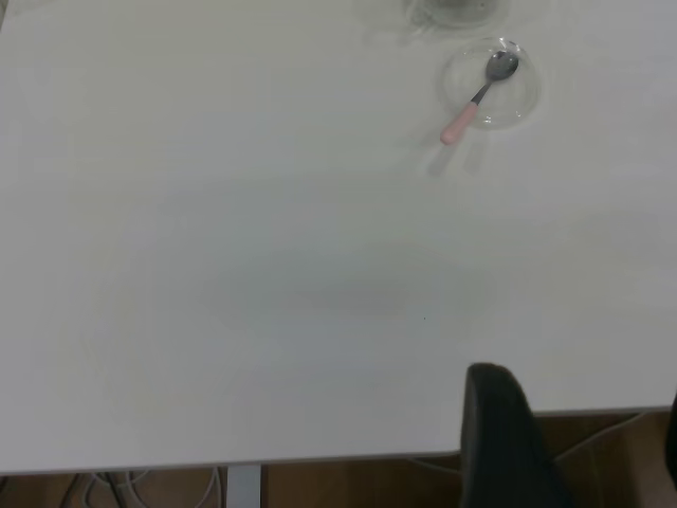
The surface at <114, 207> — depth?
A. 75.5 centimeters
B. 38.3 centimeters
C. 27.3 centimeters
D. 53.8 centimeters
D.
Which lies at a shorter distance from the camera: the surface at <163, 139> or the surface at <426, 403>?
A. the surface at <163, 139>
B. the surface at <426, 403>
B.
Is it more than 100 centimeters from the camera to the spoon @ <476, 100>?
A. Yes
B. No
B.
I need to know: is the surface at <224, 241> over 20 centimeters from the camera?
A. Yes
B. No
A.
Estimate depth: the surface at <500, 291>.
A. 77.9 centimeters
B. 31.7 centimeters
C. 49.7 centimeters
C.
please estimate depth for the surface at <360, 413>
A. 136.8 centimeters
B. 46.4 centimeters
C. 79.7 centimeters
B.
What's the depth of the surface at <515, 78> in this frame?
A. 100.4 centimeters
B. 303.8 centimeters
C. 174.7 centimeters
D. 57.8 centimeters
D.
